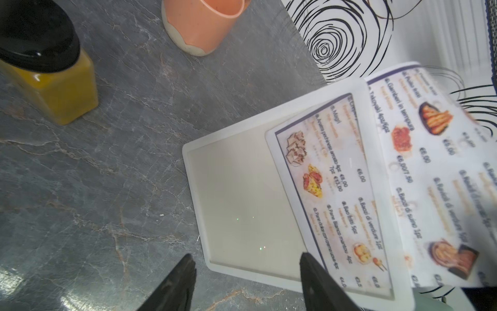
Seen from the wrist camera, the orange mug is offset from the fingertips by 5.8 centimetres to the left.
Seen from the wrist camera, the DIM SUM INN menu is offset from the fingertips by 12.5 centimetres to the right.
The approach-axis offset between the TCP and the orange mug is 19.7 centimetres.
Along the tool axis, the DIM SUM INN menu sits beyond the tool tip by 4.1 centimetres.
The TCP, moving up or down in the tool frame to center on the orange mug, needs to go 13.1 centimetres up.
